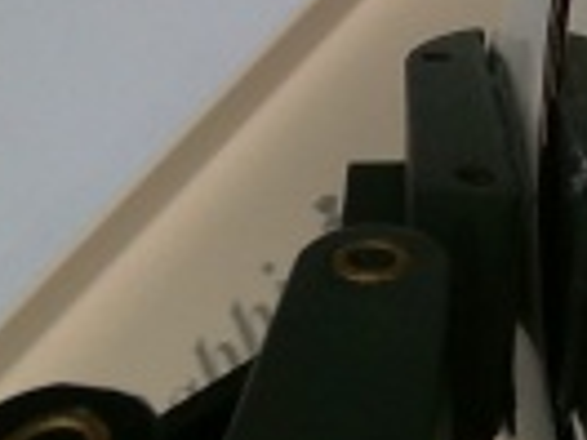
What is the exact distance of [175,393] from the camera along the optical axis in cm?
26.0

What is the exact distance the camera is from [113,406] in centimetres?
6.8

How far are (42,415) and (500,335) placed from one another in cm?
3.9

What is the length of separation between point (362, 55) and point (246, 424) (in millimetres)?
218

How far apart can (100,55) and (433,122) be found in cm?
20.8

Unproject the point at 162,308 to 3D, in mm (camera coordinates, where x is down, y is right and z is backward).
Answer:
(23, -33, -265)

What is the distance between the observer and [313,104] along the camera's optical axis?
0.887 ft

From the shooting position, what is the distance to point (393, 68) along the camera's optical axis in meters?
0.27

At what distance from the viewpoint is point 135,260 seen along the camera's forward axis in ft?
0.88

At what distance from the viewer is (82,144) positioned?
28.3 centimetres

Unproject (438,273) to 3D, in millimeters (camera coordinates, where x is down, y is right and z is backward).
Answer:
(4, 11, -75)

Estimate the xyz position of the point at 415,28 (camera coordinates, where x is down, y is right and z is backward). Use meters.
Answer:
(-0.055, 0.035, -0.270)

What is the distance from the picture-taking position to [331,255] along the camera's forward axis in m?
0.08

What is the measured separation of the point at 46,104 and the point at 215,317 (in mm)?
81

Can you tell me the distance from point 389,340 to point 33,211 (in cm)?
22.7

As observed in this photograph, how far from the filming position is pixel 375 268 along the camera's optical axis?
3.05 inches

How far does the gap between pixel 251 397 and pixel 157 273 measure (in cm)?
20.5

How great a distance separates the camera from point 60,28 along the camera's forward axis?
11.56 inches
